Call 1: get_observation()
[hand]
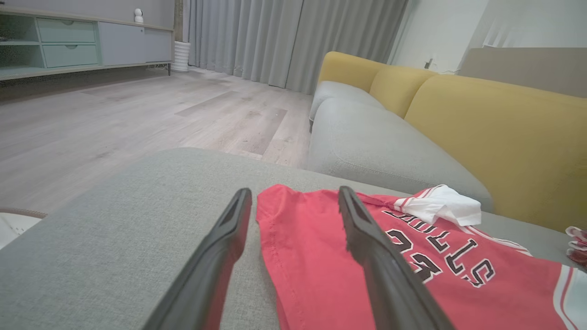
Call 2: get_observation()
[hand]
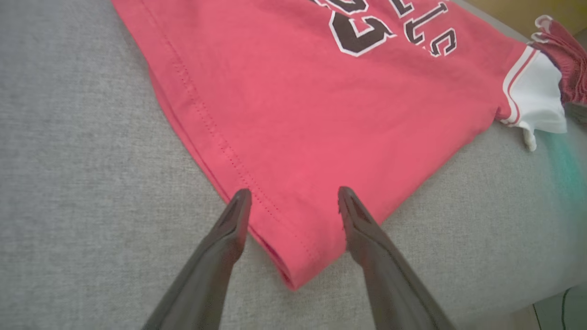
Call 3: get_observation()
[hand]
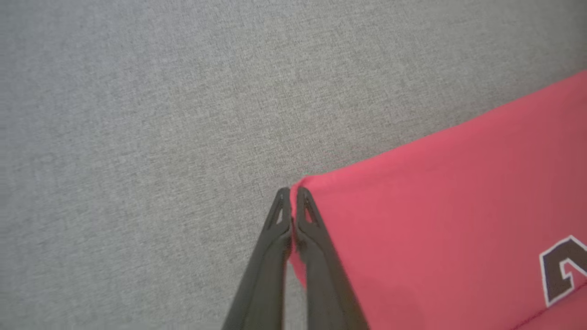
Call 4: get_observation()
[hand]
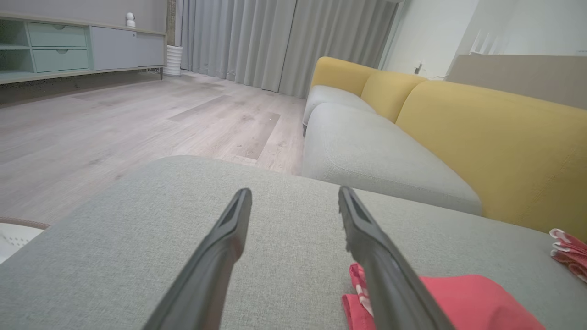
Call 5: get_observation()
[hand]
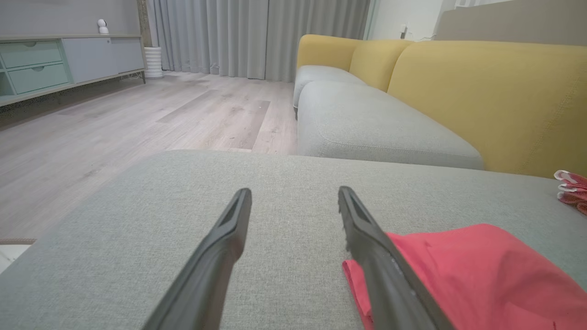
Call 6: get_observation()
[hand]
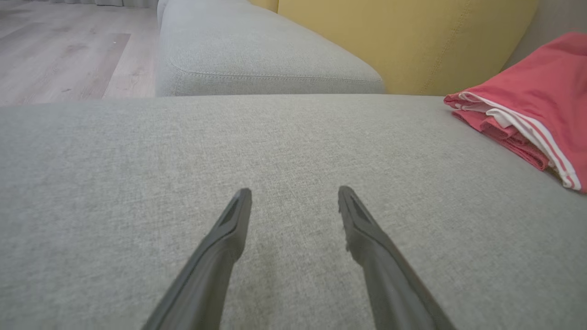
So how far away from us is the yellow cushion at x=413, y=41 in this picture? around 0.57 m
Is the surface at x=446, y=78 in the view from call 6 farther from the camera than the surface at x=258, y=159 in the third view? yes
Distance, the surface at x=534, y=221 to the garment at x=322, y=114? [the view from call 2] around 0.25 m
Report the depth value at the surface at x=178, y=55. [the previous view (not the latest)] around 3.48 m
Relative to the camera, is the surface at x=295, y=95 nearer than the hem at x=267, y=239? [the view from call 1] no
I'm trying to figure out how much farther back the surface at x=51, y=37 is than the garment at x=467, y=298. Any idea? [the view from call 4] around 1.13 m
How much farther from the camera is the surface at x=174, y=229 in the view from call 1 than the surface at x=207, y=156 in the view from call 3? 0.13 m
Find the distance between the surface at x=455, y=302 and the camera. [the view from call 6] around 0.10 m
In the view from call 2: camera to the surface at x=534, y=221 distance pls around 0.22 m
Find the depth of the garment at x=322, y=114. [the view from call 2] around 0.16 m
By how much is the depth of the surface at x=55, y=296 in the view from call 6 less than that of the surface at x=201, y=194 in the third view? 0.05 m
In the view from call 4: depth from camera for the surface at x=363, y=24 around 3.28 m
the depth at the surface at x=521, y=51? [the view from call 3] around 0.16 m
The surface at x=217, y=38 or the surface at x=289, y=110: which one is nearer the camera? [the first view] the surface at x=289, y=110
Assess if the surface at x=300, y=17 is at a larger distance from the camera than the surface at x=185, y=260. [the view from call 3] yes
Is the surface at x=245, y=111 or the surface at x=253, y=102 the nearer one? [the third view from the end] the surface at x=245, y=111
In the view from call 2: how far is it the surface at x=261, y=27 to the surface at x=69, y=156 around 0.15 m
